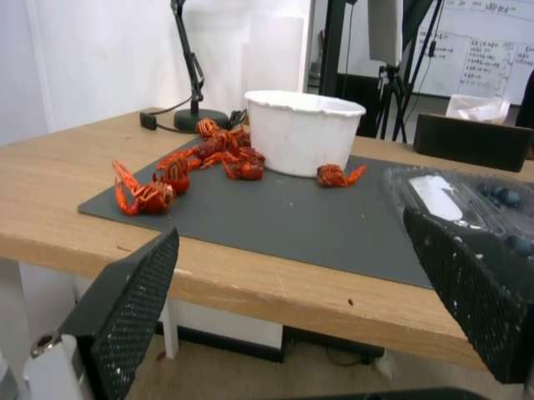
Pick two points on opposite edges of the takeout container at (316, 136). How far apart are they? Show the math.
Physical size ≈ 18.0 cm
Opposite edges: (250, 126), (353, 142)
Size in pixels = sqrt((353 - 250)^2 + (142 - 126)^2) = 104 px
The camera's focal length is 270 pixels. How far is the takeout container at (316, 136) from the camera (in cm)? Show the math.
Depth = focal length * physical size / size in pixels = 270 * 18.0 / 104 = 46.7 cm
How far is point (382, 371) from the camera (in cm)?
115.6
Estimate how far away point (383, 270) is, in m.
0.27
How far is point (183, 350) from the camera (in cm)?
114.7
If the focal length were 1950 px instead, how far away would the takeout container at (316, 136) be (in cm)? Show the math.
Depth = focal length * physical size / size in pixels = 1950 * 18.0 / 104 = 337.5 cm
